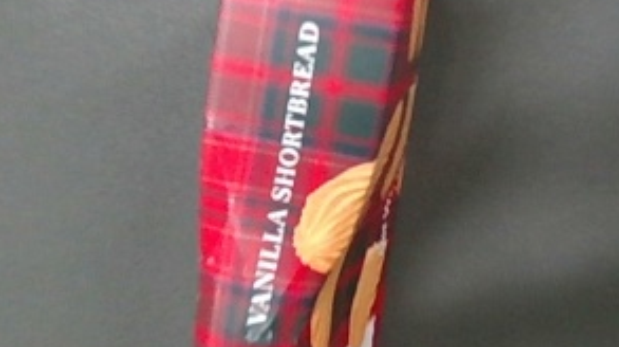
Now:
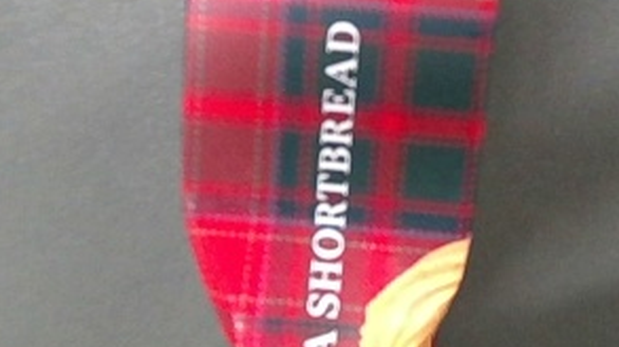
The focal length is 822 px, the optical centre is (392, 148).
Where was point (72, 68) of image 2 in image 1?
[88, 54]
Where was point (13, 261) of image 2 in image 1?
[36, 205]
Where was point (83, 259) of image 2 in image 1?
[91, 205]
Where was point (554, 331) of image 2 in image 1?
[461, 274]
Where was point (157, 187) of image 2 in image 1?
[152, 150]
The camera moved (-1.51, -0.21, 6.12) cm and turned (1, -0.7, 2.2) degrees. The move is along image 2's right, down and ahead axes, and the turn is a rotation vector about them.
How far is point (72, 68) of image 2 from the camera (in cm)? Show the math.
In image 1: (88, 54)
Lens distortion: small
Without the rotation = (88, 54) rotated by (-1, 0.7, -2.2) degrees = (97, 80)
Parallax in x = 97 - 72 = 25 px
Pixels from centre = 97 - 392 = -295 px
Depth = (focal length × move right - pixels from centre × move ahead) / parallax = (822 × (-1.51) - (-295) × 6.12) / 25 = (-1241.22 - (-1805.4)) / 25 = 564.18 / 25 = 22.6 cm
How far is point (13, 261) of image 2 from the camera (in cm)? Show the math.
In image 1: (36, 205)
Lens distortion: small
Without the rotation = (36, 205) rotated by (-1, 0.7, -2.2) degrees = (50, 232)
Parallax in x = 50 - 13 = 37 px
Pixels from centre = 50 - 392 = -342 px
Depth = (focal length × move right - pixels from centre × move ahead) / parallax = (822 × (-1.51) - (-342) × 6.12) / 37 = (-1241.22 - (-2093.04)) / 37 = 851.82 / 37 = 23.0 cm
